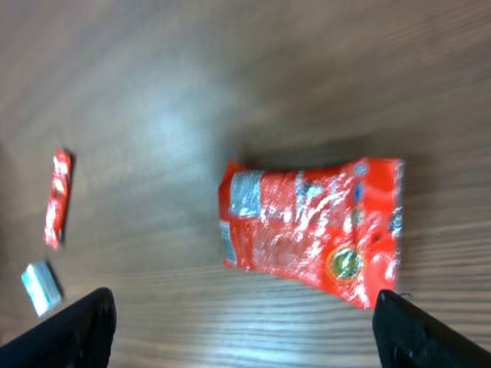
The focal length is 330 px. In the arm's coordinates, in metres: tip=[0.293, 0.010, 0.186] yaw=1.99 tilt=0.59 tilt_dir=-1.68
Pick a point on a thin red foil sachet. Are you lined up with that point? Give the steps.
Thin red foil sachet: pixel (312, 220)
Going straight down, the gripper lands at: (359, 205)
Error right in the image ≈ -0.035 m
Error up in the image ≈ -0.016 m
Image right, in the arm's axes = (cos(yaw), sin(yaw)) = (cos(1.99), sin(1.99)) = (-0.407, 0.913)
Image up, in the arm's axes = (-sin(yaw), cos(yaw)) = (-0.913, -0.407)
Move = error right × image right + error up × image up = -0.035 × (-0.407, 0.913) + (-0.016) × (-0.913, -0.407) = (0.029, -0.025) m
New position = tip + move = (0.293, 0.010) + (0.029, -0.025) = (0.322, -0.015) m
Length of the move = √(0.029² + (-0.025)²) = 0.038 m
Lined up (within 0.02 m)? 0.038 ≥ 0.02, so no
